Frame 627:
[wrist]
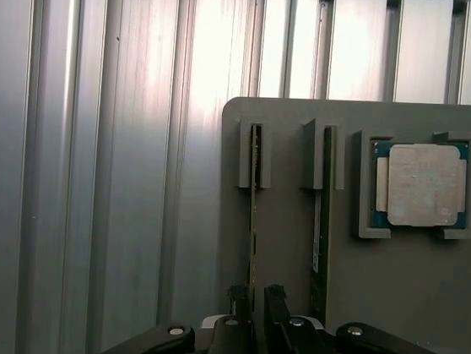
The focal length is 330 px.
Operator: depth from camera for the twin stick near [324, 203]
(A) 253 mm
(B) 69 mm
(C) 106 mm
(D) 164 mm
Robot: D
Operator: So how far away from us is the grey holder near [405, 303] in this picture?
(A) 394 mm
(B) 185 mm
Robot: B
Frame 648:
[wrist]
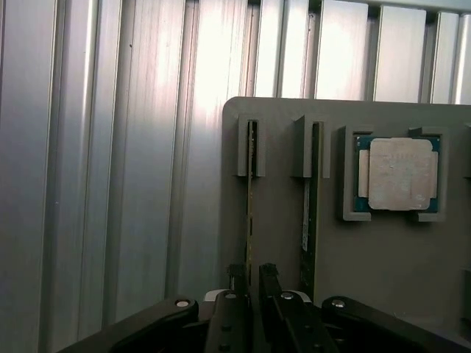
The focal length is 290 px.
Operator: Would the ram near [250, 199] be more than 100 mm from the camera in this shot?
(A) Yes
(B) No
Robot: A
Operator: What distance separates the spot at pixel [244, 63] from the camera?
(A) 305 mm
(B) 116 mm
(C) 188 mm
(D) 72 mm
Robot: C
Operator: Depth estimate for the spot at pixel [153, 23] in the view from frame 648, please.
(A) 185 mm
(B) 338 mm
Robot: A
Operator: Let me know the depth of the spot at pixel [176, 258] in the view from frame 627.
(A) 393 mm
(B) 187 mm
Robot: B
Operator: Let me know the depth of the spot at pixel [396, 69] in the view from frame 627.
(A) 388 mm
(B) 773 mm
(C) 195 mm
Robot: C
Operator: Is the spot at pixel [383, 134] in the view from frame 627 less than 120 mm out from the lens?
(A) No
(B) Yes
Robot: A
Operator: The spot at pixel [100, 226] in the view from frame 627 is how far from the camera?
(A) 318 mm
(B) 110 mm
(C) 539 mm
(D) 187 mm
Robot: D
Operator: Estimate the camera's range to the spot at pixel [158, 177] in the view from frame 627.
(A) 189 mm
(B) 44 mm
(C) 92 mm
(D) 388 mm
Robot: A
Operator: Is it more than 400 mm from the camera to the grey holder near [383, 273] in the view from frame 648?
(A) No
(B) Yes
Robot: A
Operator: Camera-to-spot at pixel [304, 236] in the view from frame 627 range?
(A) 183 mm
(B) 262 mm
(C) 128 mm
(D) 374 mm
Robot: A
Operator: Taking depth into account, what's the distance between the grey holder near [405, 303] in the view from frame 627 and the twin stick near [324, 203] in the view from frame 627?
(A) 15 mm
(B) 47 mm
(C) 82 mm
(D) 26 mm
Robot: C
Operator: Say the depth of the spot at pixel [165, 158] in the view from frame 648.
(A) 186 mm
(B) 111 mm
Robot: A
